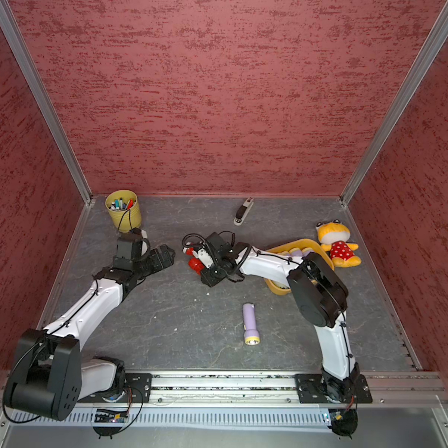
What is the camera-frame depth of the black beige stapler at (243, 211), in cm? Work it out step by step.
Opposite edges: (236, 225), (250, 197)
Physical size ≈ 13.9 cm
Apparent size = sqrt((250 - 236)^2 + (225 - 197)^2) = 31 px
Focal length ≈ 270 px
Depth = focal length * physical size / apparent size = 270 * 13.9 / 31 = 121.1 cm
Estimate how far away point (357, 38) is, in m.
0.776
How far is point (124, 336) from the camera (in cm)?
84.7
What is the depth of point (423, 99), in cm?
84.0
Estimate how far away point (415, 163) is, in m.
0.872
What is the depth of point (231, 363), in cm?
79.9
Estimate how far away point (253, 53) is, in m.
0.798
